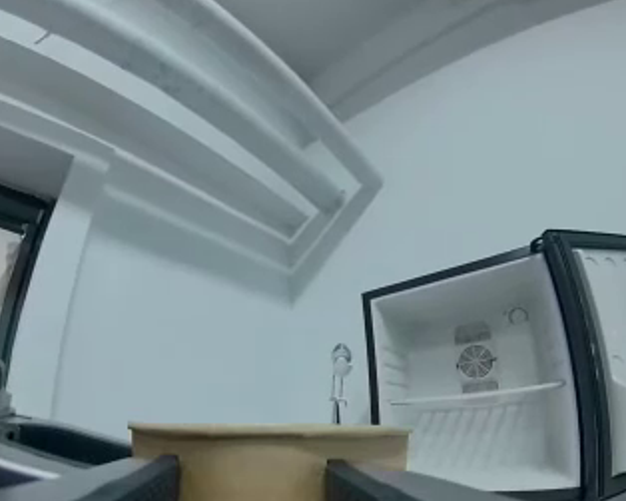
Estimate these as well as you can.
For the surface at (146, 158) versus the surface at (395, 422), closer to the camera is the surface at (395, 422).
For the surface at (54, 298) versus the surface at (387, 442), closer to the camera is the surface at (387, 442).
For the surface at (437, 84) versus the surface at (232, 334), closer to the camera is the surface at (232, 334).
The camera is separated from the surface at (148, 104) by 96.0 centimetres.
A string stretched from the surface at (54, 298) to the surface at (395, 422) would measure 88.0 centimetres.
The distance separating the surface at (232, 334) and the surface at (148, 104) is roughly 89.2 centimetres.
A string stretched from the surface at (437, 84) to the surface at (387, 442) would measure 163.8 centimetres.
